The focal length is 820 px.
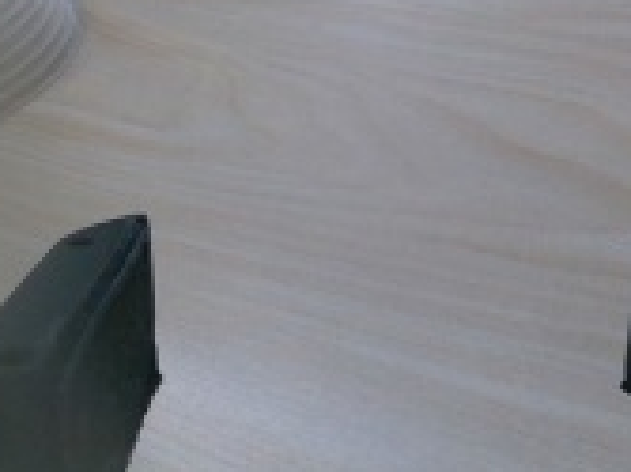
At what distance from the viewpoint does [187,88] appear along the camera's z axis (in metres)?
0.23

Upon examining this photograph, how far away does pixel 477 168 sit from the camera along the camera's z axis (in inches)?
7.53

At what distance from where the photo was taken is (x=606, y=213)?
0.577 feet

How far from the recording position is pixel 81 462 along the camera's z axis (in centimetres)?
7.9

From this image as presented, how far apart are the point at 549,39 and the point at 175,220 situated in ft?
0.35

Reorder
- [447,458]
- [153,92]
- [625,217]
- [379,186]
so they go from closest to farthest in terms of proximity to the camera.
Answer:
[447,458], [625,217], [379,186], [153,92]

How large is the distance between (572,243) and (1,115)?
0.17 meters

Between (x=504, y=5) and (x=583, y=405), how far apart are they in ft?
0.39

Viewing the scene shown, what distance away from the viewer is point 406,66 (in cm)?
21.7

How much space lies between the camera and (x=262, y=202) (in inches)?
7.87

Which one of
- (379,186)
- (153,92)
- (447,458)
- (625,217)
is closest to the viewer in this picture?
(447,458)

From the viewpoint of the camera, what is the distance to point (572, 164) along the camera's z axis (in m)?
0.19

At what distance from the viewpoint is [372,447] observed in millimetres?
157

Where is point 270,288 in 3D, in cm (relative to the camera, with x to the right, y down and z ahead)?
(-1.0, 1.2, 18.4)

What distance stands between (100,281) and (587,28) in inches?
6.47

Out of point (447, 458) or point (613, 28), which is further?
point (613, 28)

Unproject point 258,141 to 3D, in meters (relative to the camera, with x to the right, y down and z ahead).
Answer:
(-0.015, -0.024, 0.213)

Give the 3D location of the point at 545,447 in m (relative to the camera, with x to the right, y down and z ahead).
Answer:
(0.042, 0.039, 0.150)

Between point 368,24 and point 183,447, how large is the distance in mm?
128

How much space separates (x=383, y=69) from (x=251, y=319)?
7.9cm

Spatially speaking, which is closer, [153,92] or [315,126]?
[315,126]

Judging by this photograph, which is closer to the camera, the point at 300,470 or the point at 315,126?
the point at 300,470

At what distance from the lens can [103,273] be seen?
89mm
